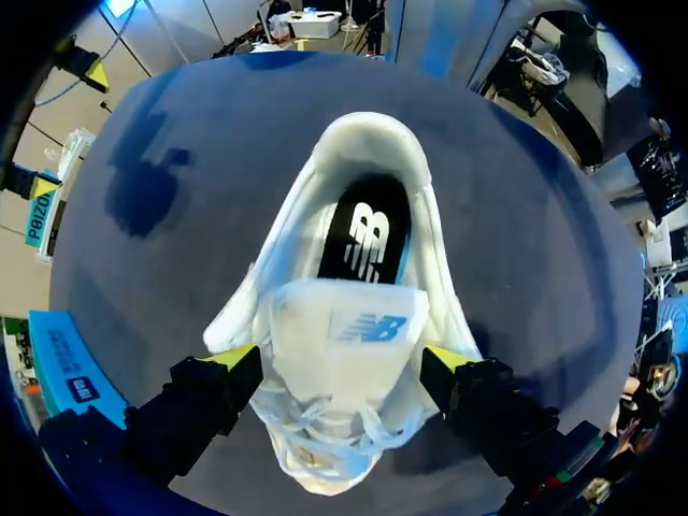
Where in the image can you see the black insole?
(364, 232)

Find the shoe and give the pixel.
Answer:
(345,270)

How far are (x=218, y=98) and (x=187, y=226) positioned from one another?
0.708 ft

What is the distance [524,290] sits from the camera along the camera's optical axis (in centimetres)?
18.8

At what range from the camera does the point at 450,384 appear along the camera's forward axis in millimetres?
72

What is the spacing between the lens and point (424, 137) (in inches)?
8.55

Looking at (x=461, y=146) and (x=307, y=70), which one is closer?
(x=461, y=146)

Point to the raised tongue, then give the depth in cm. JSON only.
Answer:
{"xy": [347, 327], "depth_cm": 10.3}

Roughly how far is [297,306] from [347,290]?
0.080ft

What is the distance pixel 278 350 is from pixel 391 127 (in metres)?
0.122

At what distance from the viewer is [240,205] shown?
0.696 feet

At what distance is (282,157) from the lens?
0.717 ft

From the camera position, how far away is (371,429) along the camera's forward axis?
9.5 centimetres

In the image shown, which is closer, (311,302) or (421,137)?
(311,302)

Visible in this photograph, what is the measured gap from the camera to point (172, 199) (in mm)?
219

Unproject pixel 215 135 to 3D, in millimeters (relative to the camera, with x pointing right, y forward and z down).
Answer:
(-166, 230, -167)

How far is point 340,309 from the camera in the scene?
0.336 feet

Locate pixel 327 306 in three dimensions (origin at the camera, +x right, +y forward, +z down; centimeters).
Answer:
(-0.7, 10.3, 2.0)

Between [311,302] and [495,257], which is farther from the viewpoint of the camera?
[495,257]

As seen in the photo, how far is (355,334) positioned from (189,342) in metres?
0.199
